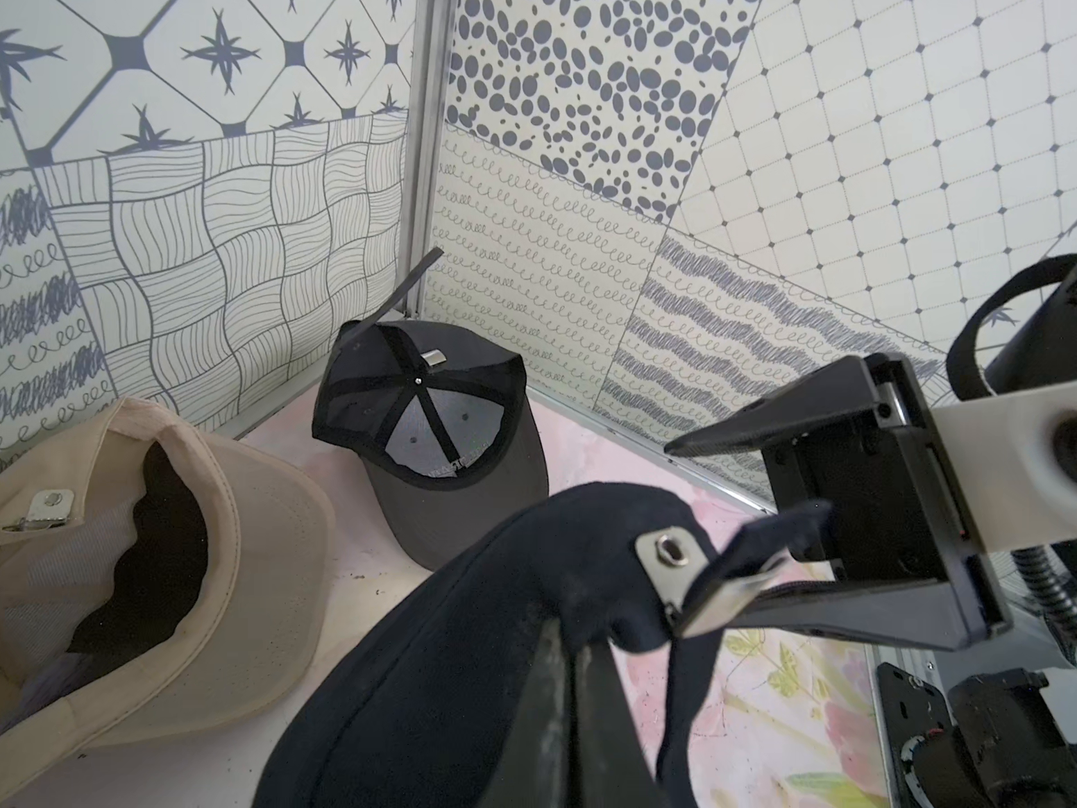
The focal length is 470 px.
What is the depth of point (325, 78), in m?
0.454
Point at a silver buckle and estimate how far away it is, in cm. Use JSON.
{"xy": [670, 552], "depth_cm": 10.1}
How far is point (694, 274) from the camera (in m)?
0.594
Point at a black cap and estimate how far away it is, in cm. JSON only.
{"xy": [435, 436], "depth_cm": 56.2}
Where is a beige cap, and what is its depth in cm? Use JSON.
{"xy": [97, 566], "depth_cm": 35.6}
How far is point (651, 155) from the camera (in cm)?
54.4
